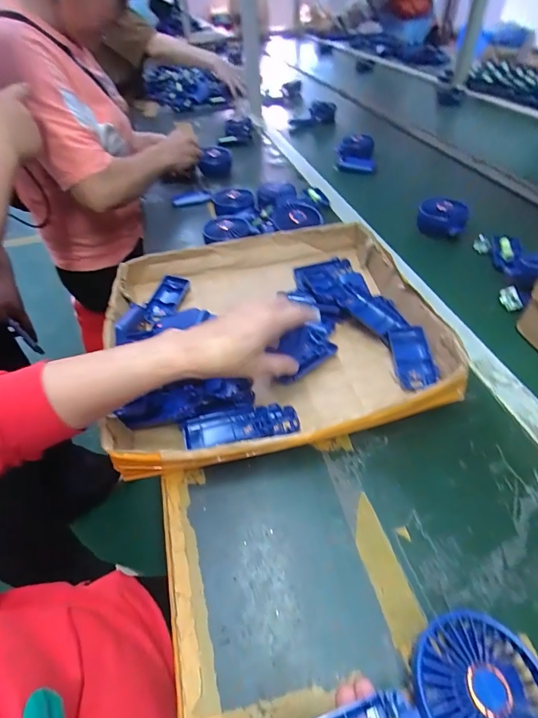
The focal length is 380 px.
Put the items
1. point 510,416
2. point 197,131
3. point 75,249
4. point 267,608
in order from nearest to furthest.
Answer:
point 267,608
point 510,416
point 75,249
point 197,131

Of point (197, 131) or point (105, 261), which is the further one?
point (197, 131)

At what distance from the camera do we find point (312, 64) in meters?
2.285

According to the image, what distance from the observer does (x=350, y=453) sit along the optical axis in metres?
0.413

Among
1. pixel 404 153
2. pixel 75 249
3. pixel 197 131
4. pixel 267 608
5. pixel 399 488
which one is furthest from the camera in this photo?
pixel 197 131

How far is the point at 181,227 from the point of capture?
0.860m

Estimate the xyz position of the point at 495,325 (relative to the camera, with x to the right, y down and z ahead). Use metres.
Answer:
(0.344, -0.052, 0.570)

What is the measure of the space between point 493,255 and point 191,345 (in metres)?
0.549

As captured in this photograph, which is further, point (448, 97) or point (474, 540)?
point (448, 97)

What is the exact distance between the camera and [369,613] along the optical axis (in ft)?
1.027

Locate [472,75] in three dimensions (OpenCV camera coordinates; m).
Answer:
(0.690, -0.960, 1.275)

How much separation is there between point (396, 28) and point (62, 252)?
2182mm

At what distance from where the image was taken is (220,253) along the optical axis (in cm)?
61.7

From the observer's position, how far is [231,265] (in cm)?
62.9

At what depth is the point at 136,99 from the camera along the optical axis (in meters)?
1.536

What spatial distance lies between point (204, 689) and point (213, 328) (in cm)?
28.5

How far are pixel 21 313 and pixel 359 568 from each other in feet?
2.442

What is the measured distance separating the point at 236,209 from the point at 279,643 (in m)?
0.703

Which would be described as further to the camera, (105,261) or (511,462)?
(105,261)

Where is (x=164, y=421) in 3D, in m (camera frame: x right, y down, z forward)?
(-0.116, 0.069, 0.416)

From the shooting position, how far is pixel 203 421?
0.416 meters

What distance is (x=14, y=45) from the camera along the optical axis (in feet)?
2.006

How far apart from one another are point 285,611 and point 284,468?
12.8 cm
